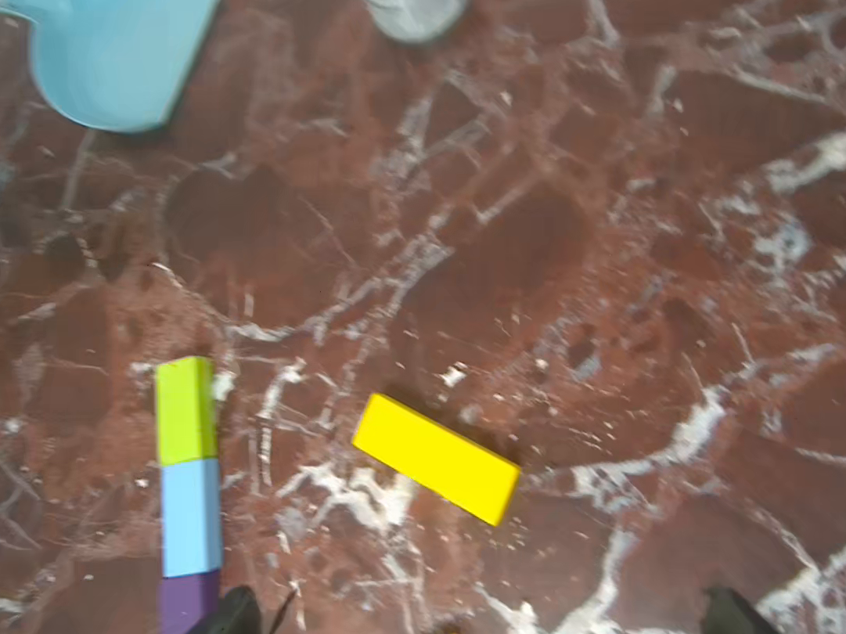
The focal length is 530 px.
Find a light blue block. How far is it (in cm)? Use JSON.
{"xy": [189, 483], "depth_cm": 32.0}
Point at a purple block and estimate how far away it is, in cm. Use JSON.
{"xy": [189, 593], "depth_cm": 30.6}
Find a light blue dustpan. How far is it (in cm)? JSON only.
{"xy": [120, 19], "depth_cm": 42.7}
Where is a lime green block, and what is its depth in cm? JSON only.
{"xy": [183, 378], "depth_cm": 33.5}
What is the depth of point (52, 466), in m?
0.365
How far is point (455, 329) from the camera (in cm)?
31.4
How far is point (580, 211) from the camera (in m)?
0.309
